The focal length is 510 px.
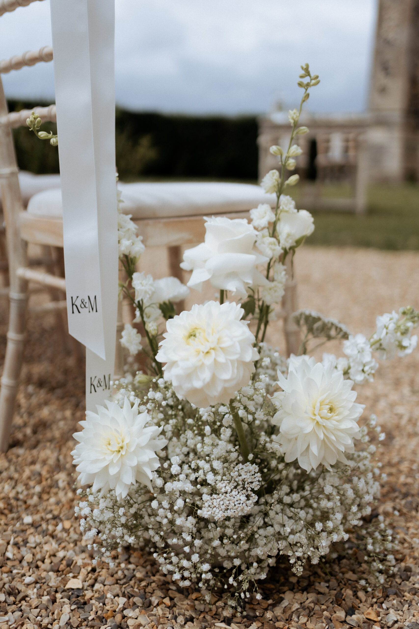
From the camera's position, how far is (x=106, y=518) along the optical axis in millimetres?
933

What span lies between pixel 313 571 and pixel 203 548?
0.27 meters

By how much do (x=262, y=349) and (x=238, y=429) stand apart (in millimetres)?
242

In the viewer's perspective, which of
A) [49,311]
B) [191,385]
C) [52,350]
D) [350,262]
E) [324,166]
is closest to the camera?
[191,385]

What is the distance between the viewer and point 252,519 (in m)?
0.94

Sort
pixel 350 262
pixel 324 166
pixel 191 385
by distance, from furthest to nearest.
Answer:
1. pixel 324 166
2. pixel 350 262
3. pixel 191 385

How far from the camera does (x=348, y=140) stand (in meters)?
6.69

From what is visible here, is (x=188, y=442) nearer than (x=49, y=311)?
Yes

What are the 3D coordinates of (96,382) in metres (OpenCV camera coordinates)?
(-0.24, 0.14, 1.07)

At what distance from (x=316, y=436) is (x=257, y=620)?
371 mm

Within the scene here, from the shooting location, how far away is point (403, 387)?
1.98 metres

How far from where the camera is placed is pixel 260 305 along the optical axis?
1.29 metres

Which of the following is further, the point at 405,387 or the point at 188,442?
the point at 405,387

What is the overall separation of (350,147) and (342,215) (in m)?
0.90

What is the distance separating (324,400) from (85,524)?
0.49 metres

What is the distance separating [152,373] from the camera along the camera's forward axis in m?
1.19

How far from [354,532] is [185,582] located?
441 millimetres

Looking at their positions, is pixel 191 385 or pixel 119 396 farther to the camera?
pixel 119 396

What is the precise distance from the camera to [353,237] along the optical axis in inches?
198

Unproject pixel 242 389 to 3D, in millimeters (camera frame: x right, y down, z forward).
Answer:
(57, 130, 889)

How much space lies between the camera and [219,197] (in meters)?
1.36

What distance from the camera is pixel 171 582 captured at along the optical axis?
1.00 meters

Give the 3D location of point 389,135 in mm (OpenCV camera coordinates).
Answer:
(3895, -3855, 11008)
